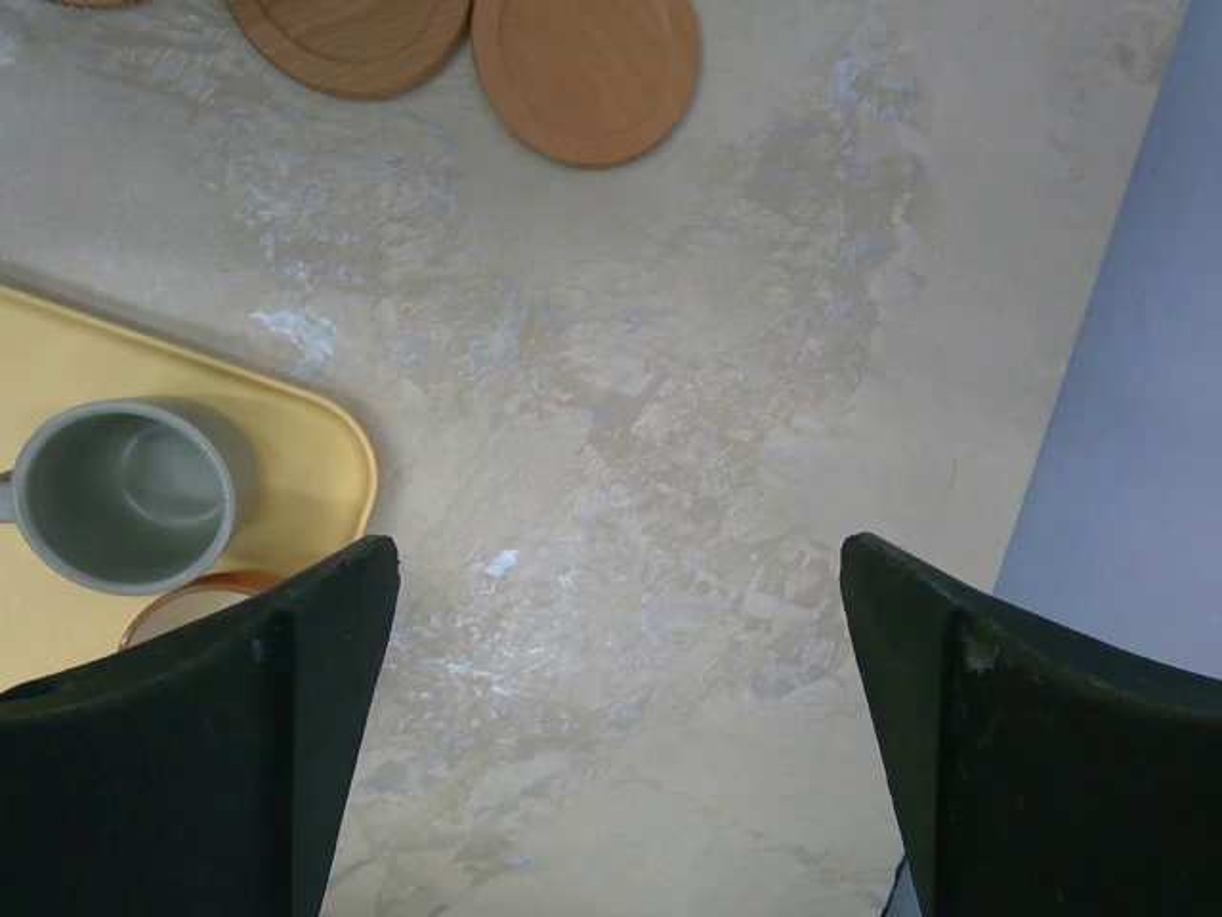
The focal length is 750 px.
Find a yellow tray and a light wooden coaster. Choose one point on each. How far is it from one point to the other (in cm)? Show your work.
Yellow tray: pixel (65, 358), depth ≈ 27.9 cm
Light wooden coaster: pixel (587, 77), depth ≈ 29.3 cm
Offset in the image plane ≈ 22.6 cm
Depth offset = 29.3 - 27.9 = 1.4 cm
Straight-line distance = √(offset in the image plane² + depth offset²) = √(22.6² + 1.4²) = 22.6 cm
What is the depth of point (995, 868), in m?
0.089
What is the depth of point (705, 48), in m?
0.306
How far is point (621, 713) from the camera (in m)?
0.356
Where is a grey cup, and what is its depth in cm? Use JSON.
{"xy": [128, 495], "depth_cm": 28.4}
